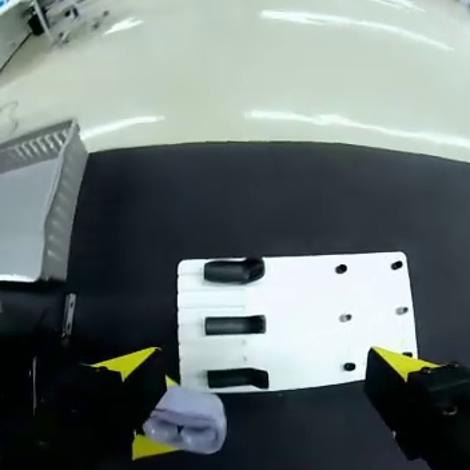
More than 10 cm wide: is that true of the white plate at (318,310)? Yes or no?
yes
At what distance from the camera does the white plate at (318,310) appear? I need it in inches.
12.9 in
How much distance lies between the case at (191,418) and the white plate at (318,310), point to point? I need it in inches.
8.6 in
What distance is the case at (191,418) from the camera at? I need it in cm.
13.3 cm
